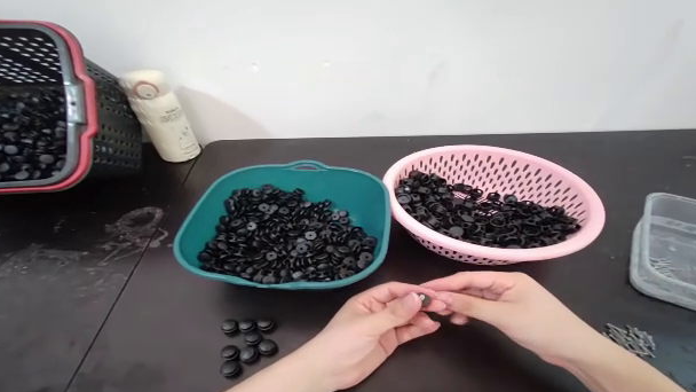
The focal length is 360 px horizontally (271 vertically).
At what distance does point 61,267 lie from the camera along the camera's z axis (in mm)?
424

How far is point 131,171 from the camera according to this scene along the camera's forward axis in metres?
0.582

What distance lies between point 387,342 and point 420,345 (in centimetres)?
8.1

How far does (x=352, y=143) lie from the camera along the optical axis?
683mm

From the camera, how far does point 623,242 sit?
45.9 centimetres

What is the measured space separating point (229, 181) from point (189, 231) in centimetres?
10.2

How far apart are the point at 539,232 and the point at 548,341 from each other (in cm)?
17.9

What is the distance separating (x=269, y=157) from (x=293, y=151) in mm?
48

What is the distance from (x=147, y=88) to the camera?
484mm

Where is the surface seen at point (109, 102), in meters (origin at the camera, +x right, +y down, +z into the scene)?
(-0.326, -0.168, 0.480)

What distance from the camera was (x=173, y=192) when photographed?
1.793 ft

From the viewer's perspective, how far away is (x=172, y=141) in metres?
0.566

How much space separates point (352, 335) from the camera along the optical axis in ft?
0.947

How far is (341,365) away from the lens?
282 millimetres

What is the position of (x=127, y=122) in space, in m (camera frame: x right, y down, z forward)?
(-0.332, -0.146, 0.530)

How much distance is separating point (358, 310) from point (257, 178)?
0.840 feet

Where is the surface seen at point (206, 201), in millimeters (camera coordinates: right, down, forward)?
(-162, 7, 405)
